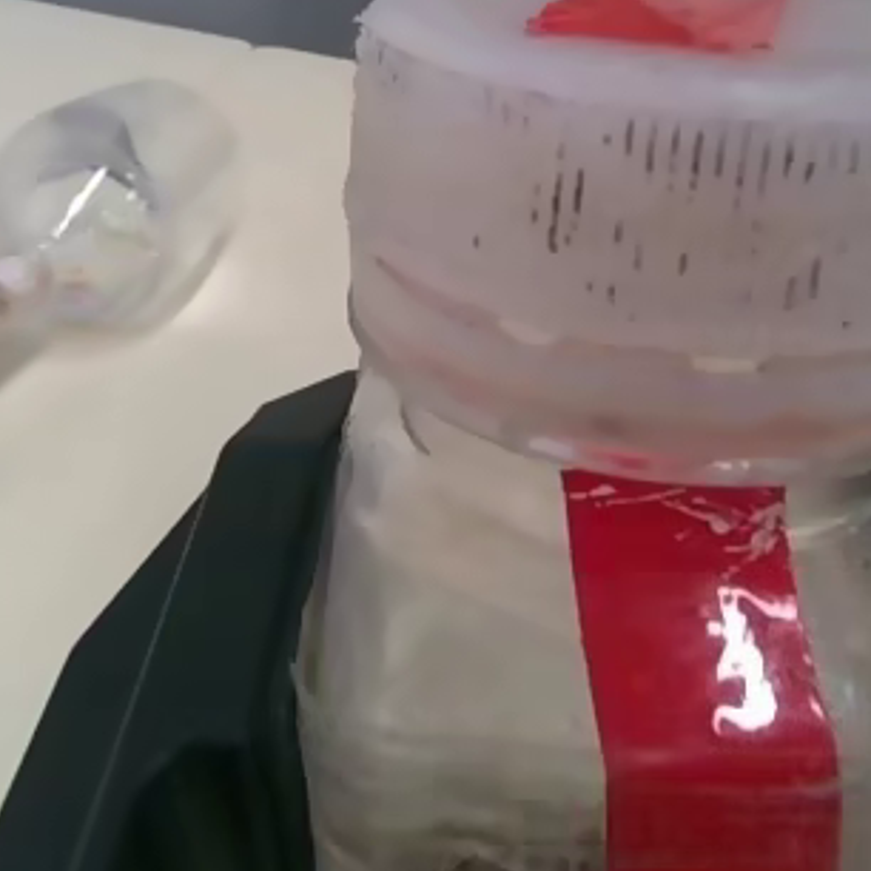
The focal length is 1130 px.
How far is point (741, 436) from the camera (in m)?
0.062
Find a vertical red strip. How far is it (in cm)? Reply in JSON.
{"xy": [715, 738], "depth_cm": 5.7}
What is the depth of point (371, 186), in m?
0.065
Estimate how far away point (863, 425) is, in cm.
6.3
